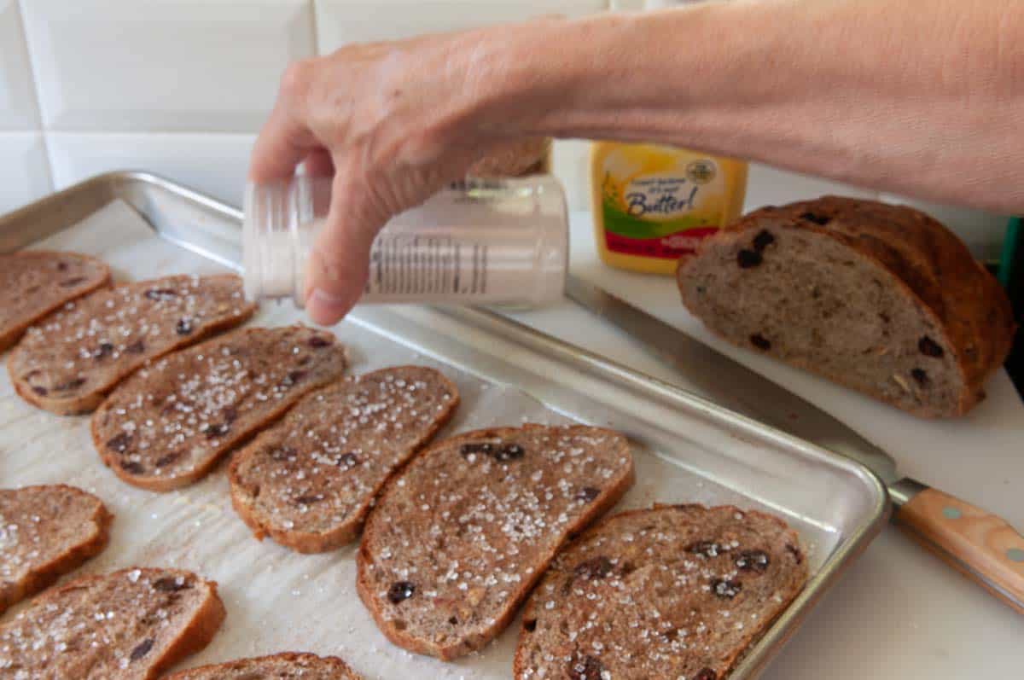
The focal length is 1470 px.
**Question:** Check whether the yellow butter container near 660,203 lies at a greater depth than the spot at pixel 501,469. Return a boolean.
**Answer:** True

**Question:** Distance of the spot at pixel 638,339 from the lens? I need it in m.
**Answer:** It's roughly 0.696 m from the lens.

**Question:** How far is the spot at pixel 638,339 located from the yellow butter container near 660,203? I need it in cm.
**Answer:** The distance is about 7.3 cm.

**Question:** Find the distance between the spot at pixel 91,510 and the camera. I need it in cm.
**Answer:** It's roughly 60.2 cm from the lens.

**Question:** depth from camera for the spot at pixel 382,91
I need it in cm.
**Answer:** Somewhere near 52.4 cm.

